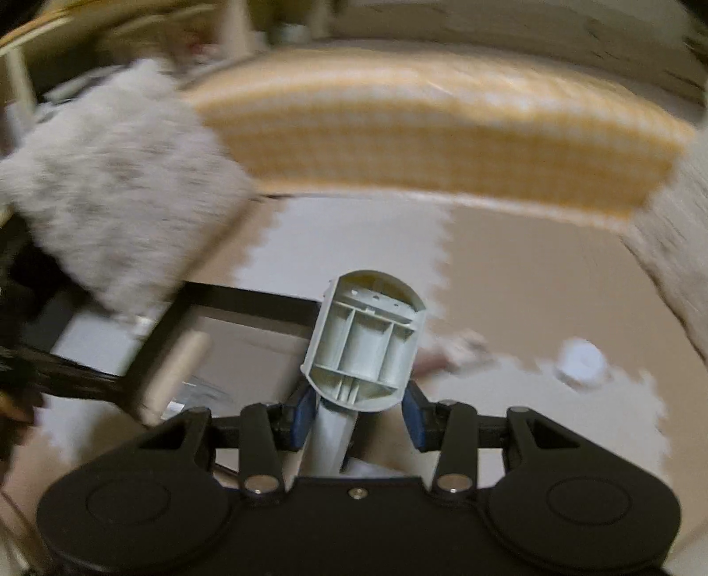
The distance between the lens and the spot at 378,414 is 299mm.
The spot at 302,89 has a depth from the camera of 406mm.
The depth of the spot at 464,317 is 362mm.
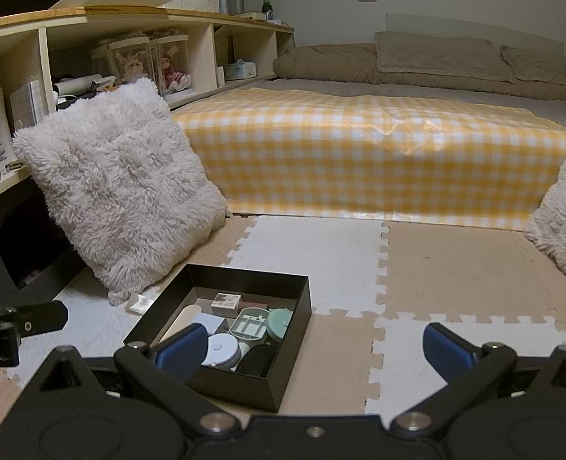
The distance between the lens and the spot at 280,291 is 472mm.
The spot at 385,23 has a depth from the camera of 1634mm.
The depth of the spot at 259,410 is 343mm.
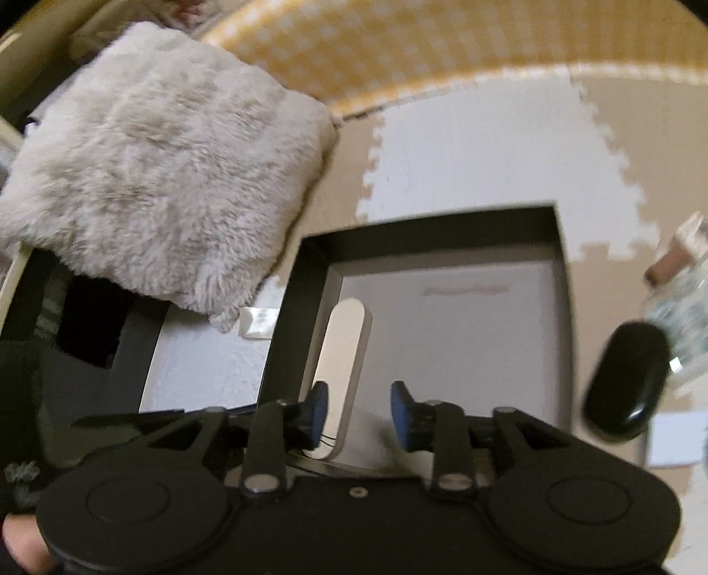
The distance between the lens and the spot at 123,279 is 282mm.
The spot at 405,130 has a depth from the camera of 381mm.
The depth of the spot at 565,402 is 182mm.
